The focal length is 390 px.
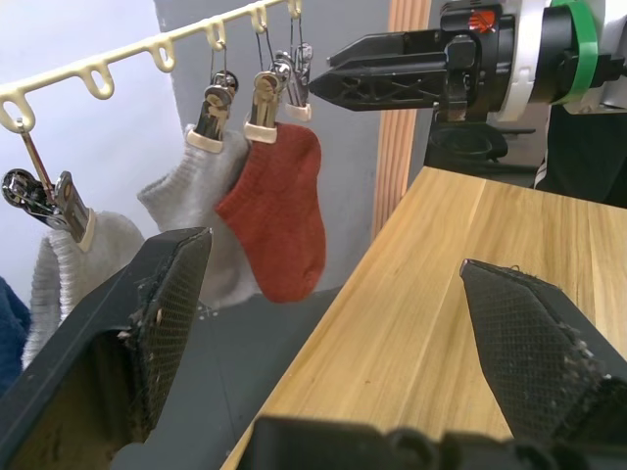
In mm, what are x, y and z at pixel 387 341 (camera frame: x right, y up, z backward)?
(72, -101, -367)

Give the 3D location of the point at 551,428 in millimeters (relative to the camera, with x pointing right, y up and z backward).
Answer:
(43, -35, -68)

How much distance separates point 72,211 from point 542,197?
21.69 inches

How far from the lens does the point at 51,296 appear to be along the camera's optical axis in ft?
0.580

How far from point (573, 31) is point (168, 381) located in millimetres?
209

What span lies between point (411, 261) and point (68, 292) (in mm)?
356

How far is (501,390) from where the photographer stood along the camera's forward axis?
0.084 meters

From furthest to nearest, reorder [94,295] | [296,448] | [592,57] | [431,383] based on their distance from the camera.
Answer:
[431,383] → [592,57] → [94,295] → [296,448]

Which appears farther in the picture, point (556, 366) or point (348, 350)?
point (348, 350)

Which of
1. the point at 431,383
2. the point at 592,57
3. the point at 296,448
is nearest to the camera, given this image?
the point at 296,448

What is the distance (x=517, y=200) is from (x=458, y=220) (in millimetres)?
98

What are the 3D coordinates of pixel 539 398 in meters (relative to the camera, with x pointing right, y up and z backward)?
(0.043, -0.031, -0.071)

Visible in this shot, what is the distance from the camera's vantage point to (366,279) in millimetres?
433

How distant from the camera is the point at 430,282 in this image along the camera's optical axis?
1.378ft

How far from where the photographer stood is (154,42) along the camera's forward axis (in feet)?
0.570

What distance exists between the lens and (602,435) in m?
0.061

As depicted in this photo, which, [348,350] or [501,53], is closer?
[501,53]

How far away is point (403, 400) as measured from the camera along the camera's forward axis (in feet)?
1.045

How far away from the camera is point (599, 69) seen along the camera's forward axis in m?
0.174

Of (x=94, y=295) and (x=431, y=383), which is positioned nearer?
(x=94, y=295)

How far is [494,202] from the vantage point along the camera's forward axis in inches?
20.59

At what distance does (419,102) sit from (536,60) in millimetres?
53

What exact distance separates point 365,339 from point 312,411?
0.087 meters
